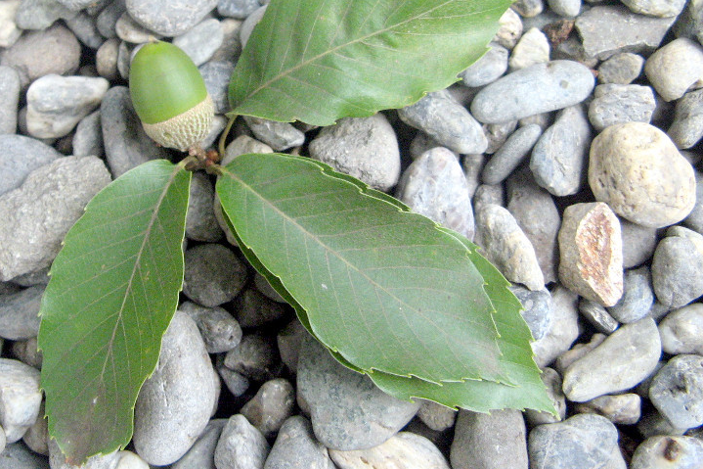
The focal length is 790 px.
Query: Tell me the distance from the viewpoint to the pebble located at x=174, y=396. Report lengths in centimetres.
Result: Looks like 16.5 cm.
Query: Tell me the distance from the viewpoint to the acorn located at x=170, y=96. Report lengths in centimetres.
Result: Looks like 16.4 cm.
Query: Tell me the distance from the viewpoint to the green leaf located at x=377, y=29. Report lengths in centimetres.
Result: Looks like 16.5 cm.
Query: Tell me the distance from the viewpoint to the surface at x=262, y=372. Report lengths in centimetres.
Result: Looks like 18.0 cm.
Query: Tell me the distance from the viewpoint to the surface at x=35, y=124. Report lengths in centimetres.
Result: Looks like 18.9 cm.
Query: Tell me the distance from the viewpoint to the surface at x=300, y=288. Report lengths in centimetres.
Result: Looks like 15.1 cm.
